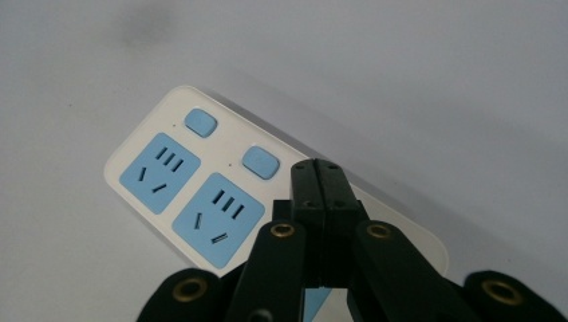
Q: Which way, left or right, is the correct direction to pan the camera to centre the power strip?
A: left
Q: A tool is carried from the blue button located at (260, 161) straight over to the power strip. Does it head left or right in the picture?
A: left
